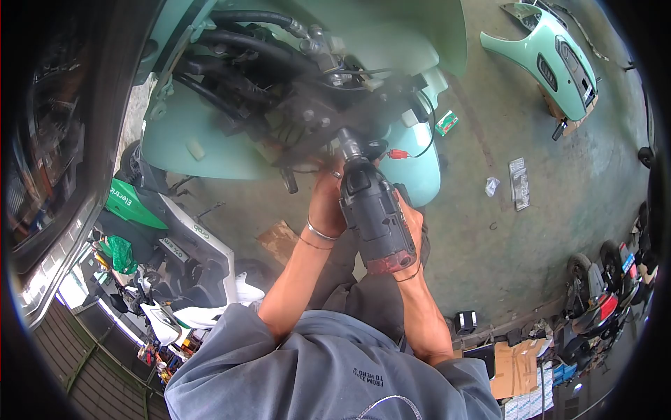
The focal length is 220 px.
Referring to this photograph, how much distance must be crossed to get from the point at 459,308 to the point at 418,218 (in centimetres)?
195.7

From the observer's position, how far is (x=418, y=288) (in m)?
0.287

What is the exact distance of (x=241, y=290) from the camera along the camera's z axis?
1.383m

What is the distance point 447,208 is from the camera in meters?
1.165

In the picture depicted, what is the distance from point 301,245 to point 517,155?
4.193 ft

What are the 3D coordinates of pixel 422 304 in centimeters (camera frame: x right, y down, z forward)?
(13.6, 15.2, 29.8)

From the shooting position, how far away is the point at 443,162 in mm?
1002

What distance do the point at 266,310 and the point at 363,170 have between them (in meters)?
0.303

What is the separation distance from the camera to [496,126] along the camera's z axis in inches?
33.13

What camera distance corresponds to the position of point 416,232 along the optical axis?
0.858ft

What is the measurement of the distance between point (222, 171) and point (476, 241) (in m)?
1.479

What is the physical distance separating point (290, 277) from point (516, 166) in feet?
4.284

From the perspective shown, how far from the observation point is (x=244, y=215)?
5.130 ft

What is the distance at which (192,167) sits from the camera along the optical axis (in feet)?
0.886

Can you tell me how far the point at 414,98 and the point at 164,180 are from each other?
65.26 inches

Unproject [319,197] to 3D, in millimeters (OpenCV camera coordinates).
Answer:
(-24, -15, 299)

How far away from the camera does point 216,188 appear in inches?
58.91

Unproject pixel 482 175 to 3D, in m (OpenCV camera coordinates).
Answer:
(0.823, -0.183, 1.001)
